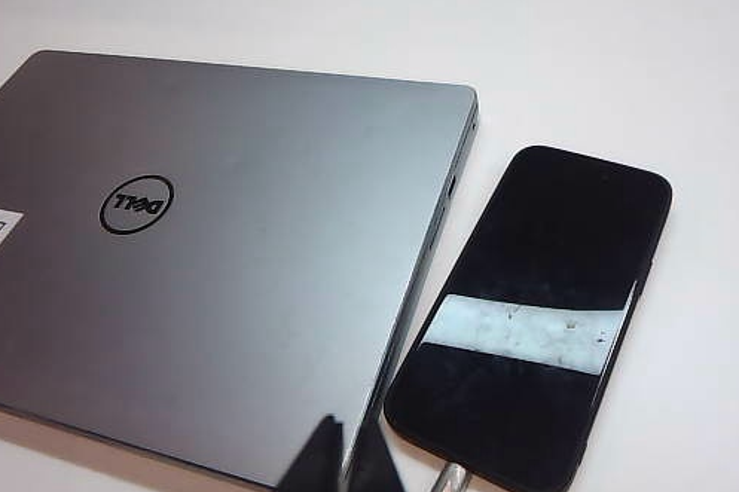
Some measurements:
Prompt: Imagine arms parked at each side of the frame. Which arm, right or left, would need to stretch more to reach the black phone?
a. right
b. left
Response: b

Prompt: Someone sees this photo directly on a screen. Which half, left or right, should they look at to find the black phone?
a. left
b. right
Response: b

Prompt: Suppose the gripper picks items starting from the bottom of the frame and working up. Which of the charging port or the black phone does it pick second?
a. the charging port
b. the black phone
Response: b

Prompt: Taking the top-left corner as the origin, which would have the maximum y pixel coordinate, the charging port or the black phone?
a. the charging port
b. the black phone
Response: a

